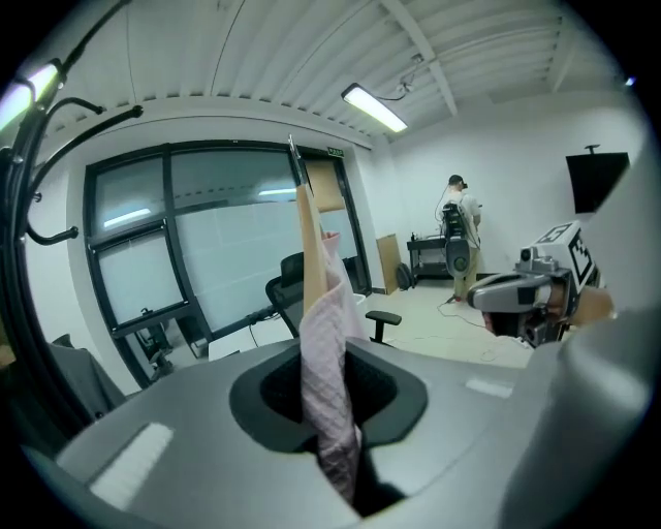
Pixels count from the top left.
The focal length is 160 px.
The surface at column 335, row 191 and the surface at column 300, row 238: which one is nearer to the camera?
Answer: surface at column 300, row 238
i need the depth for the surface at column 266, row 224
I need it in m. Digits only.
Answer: 1.75
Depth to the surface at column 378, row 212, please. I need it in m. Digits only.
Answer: 2.54
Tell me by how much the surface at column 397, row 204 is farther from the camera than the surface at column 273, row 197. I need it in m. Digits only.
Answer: 0.74
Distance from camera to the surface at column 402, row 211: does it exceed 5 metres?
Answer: No
